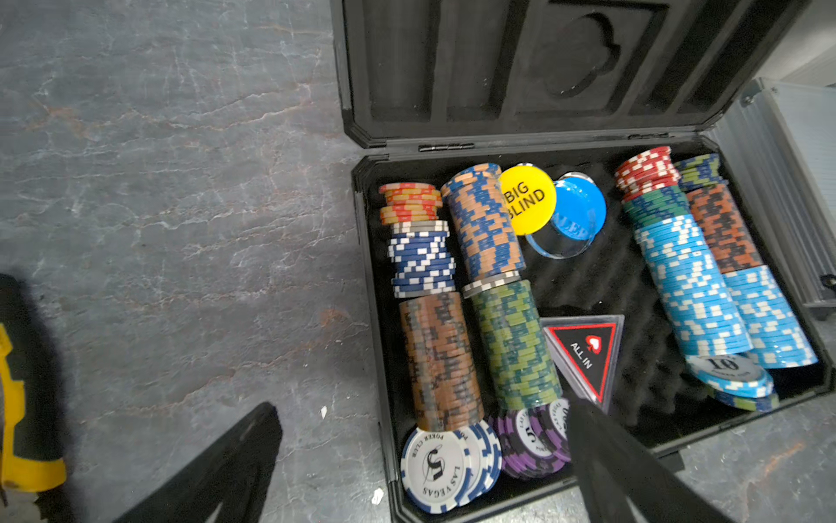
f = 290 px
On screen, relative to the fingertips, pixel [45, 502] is lower.
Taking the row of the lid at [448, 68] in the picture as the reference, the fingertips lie below it.
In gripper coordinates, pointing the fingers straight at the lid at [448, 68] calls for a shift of 0.017 m right and 0.102 m up.
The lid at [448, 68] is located 0.180 m from the end effector's fingertips.
